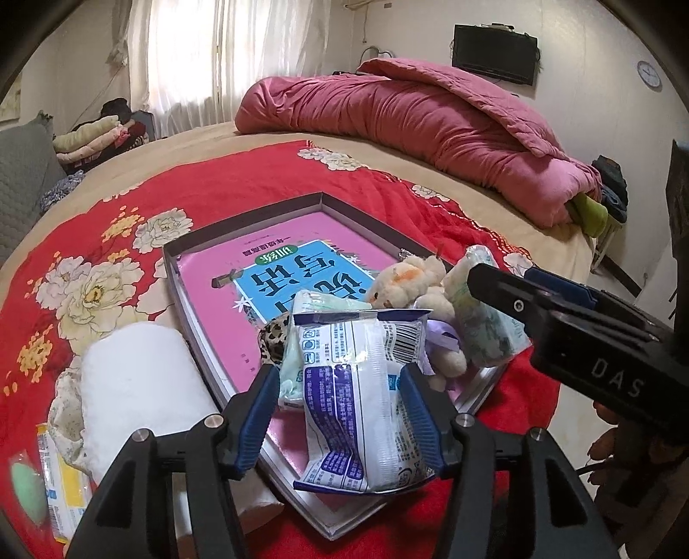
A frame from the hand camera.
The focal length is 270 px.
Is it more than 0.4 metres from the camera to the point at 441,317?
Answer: no
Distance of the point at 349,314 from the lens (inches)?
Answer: The point at 349,314 sits about 5.6 inches away.
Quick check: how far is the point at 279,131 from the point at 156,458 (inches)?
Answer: roughly 44.6 inches
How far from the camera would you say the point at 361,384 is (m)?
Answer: Its depth is about 0.111 metres.
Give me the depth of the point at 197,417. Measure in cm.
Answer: The camera is 10.0 centimetres from the point at 197,417.
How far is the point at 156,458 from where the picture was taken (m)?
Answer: Close to 0.056 metres.
